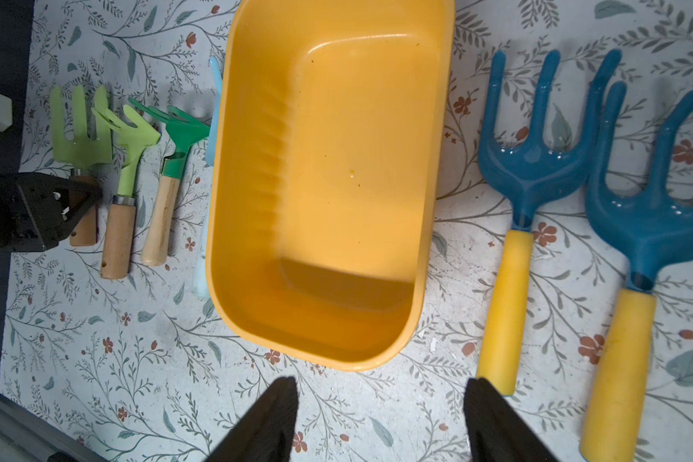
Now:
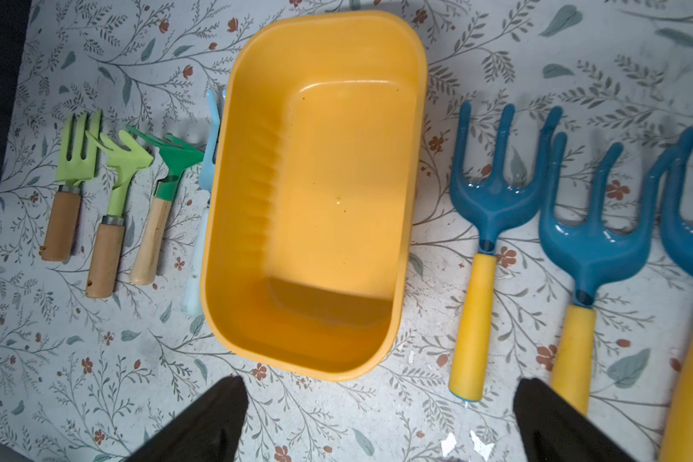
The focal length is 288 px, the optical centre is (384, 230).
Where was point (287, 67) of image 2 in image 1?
[293, 24]
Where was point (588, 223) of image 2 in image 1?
[647, 193]
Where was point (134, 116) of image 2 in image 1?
[139, 92]
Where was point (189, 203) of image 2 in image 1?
[197, 180]
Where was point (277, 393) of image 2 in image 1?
hidden
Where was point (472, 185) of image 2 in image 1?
[504, 151]
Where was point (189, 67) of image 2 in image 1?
[192, 35]
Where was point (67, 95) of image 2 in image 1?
[75, 72]
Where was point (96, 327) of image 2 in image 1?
[114, 308]
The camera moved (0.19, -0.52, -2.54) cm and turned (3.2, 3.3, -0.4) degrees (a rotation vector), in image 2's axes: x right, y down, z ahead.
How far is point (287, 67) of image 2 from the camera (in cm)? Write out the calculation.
Same point in image 1: (293, 24)
Lens distortion: small, but non-square pixels can throw off triangulation
Depth ~ 26.6 cm
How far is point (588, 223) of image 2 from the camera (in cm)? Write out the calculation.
Same point in image 1: (647, 193)
Lens distortion: small
Corrected for the turn = (647, 193) rotated by (-3.2, -3.3, 0.4) degrees = (617, 212)
Shift in x = 617 - 588 = 29 px
Pixels from centre = 617 - 384 = 233 px
Depth = (focal length * move right - pixels from centre * move ahead) / shift = (288 * 0.19 - 233 * (-2.54)) / 29 = (54.72 - (-591.82)) / 29 = 646.54 / 29 = 22.3 cm
